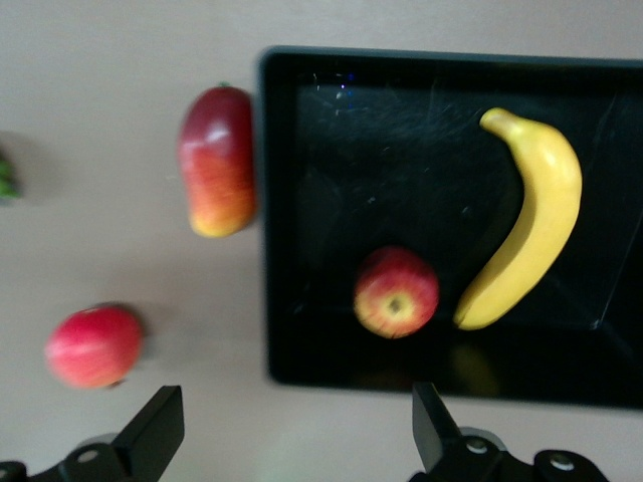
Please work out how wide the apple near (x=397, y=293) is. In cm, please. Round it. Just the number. 7
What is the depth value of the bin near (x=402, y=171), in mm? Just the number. 330
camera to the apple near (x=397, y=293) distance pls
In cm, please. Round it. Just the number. 31
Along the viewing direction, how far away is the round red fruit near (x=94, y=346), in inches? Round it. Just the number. 14
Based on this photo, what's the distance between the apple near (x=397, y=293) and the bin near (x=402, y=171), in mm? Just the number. 104
